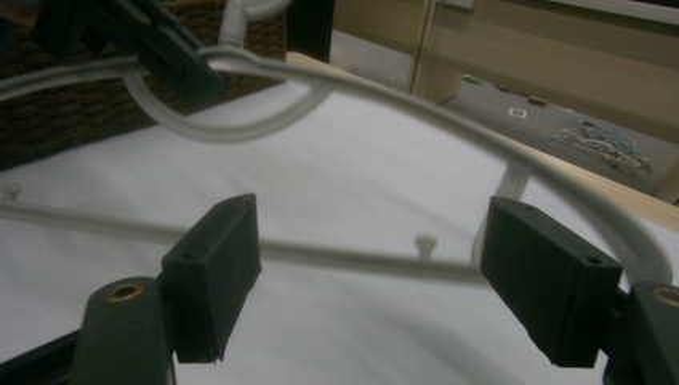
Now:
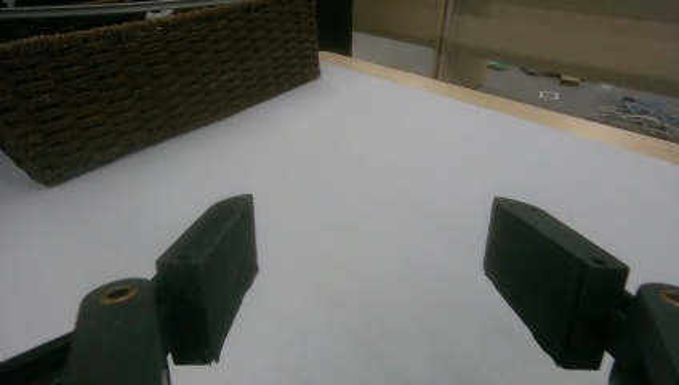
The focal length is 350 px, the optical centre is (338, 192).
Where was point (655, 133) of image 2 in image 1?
[609, 159]
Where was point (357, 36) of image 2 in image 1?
[338, 34]
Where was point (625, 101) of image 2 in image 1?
[585, 126]
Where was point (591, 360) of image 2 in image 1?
on the gripper
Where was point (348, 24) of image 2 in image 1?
[328, 22]
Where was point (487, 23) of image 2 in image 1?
[465, 37]
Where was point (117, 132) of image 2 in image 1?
[53, 126]
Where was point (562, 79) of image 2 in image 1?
[531, 98]
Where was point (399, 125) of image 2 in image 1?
[360, 143]
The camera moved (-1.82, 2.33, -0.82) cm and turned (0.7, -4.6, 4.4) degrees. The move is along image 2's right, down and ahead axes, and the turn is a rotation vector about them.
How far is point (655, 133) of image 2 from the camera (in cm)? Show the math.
Match in image 1: (609, 159)
Lens distortion: small
With the camera's turn undone = (609, 159) rotated by (-0.7, 4.6, -4.4) degrees = (653, 138)
Disparity in y = 138 − 133 = 5 px, too small to triangulate
Depth by eye ≈ 166.0 cm
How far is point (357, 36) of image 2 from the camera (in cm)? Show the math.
Match in image 1: (338, 34)
Lens distortion: small
With the camera's turn undone = (338, 34) rotated by (-0.7, 4.6, -4.4) degrees = (354, 38)
Disparity in x = 354 − 357 = -3 px, too small to triangulate
Depth by eye ≈ 207.7 cm
